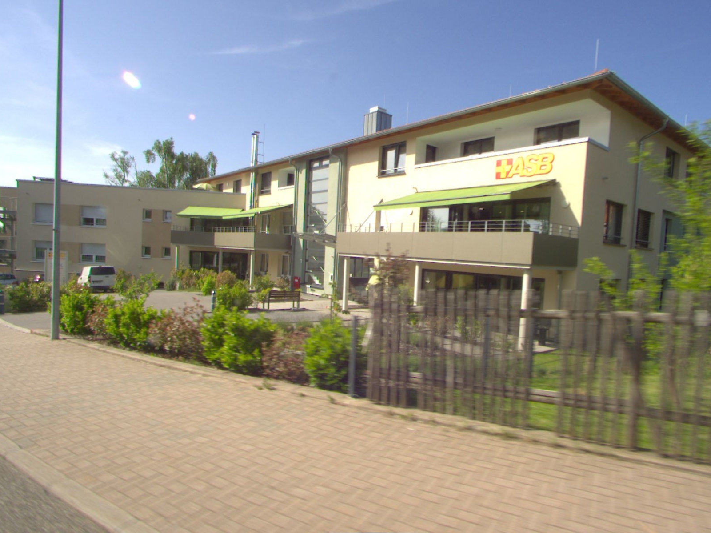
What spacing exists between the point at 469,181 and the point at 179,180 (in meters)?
46.1

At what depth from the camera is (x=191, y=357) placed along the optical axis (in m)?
7.97

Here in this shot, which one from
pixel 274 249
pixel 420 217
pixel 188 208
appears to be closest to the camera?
pixel 420 217

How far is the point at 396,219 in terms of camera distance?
22204mm

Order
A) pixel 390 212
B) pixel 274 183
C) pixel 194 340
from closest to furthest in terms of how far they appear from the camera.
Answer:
pixel 194 340 < pixel 390 212 < pixel 274 183

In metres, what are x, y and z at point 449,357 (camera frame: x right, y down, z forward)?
(2.58, 2.42, 11.87)

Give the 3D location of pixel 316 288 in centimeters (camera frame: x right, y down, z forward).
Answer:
(-245, 136, 2747)

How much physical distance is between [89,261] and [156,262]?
5.59 metres

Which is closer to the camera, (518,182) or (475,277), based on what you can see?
(518,182)

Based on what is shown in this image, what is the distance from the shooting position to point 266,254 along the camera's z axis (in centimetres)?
3415

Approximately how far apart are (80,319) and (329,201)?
17.3m

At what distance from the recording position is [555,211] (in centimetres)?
1556

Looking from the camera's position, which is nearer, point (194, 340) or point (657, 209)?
point (194, 340)

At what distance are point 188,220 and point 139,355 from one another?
30989 mm

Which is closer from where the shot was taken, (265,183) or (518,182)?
(518,182)

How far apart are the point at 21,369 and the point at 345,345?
5.51m

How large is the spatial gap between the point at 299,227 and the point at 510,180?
51.1 ft

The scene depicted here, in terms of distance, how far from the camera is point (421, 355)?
12029 mm

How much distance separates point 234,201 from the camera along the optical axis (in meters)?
36.6

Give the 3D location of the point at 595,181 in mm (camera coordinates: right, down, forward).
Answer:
(8533, -2908, 15246)

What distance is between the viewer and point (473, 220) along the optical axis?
96.5 ft

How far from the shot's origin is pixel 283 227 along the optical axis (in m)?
32.1

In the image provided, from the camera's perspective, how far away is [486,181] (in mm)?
17944
